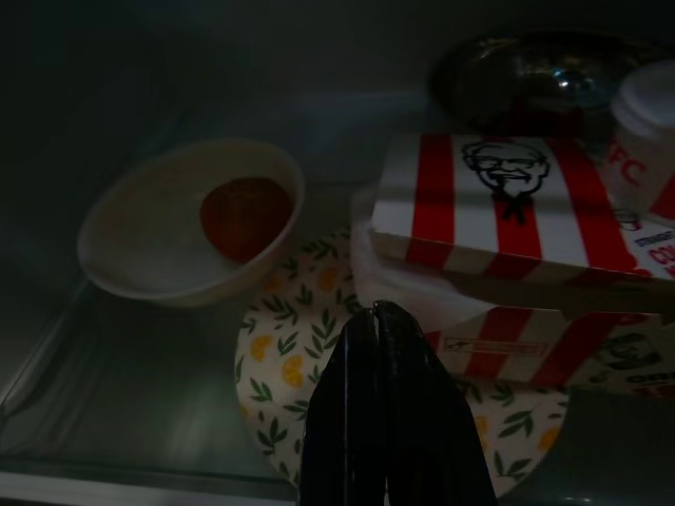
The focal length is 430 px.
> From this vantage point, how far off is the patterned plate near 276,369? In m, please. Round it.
0.20 m
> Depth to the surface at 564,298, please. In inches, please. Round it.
5 in
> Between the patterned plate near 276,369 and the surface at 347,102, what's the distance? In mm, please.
250 mm
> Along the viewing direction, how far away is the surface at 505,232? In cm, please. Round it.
13 cm
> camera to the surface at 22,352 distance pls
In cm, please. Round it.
23 cm
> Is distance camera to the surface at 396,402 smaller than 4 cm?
no
